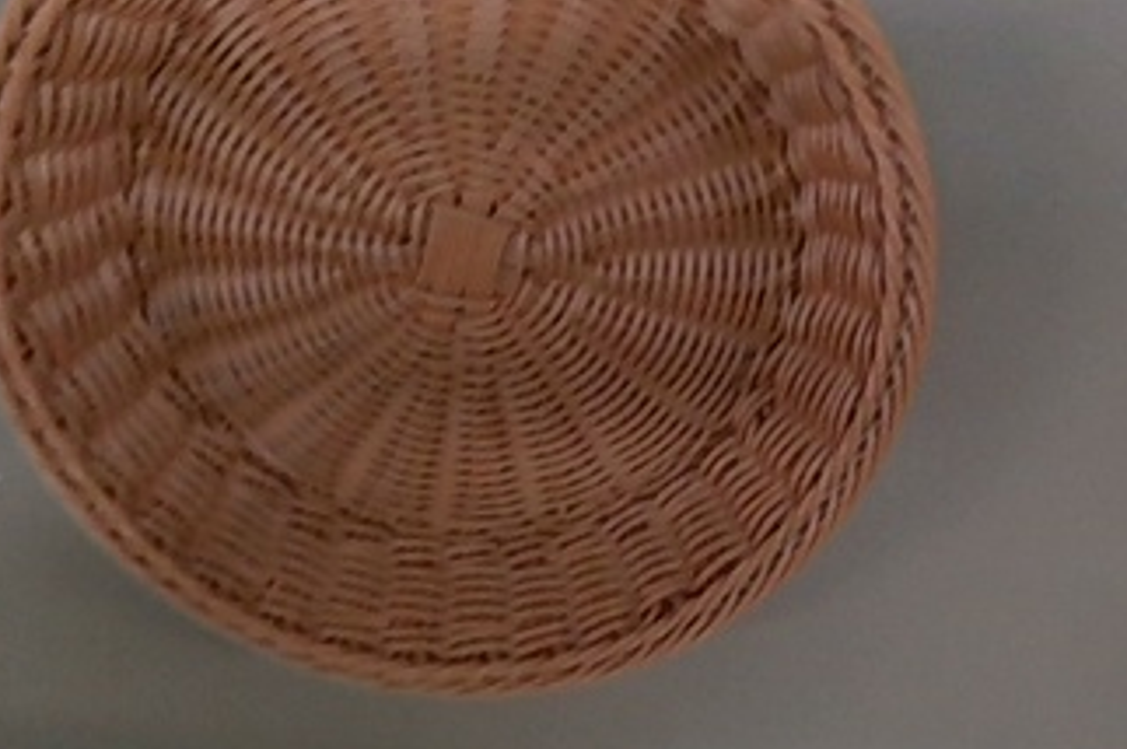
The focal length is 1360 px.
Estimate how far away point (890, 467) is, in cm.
50.4
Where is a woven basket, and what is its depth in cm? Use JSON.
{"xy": [449, 215], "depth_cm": 44.1}
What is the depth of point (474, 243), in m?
0.45
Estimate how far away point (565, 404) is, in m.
0.47
